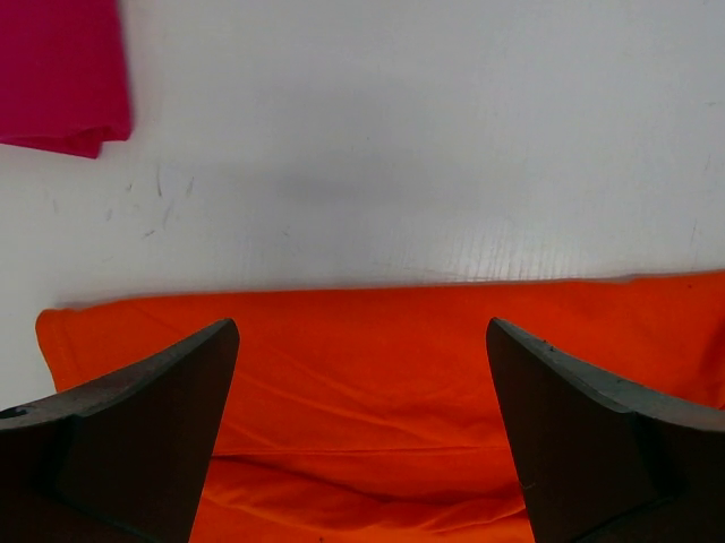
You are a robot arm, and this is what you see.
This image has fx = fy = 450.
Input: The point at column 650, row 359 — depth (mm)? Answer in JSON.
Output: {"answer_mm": 249}
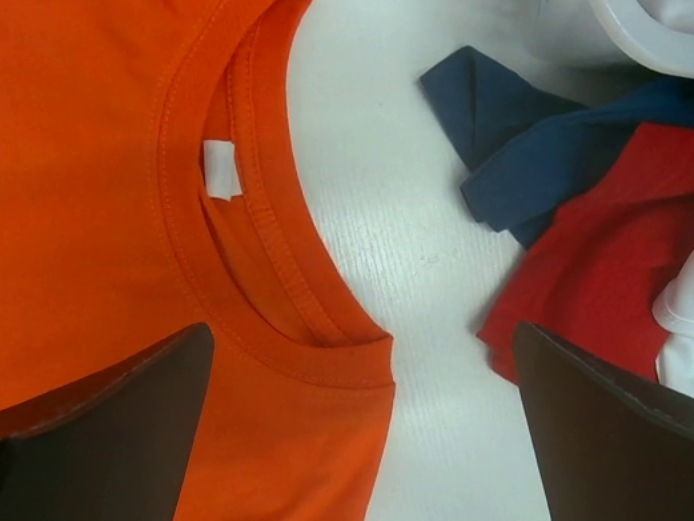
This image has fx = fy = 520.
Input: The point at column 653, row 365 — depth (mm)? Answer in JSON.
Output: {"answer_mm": 281}
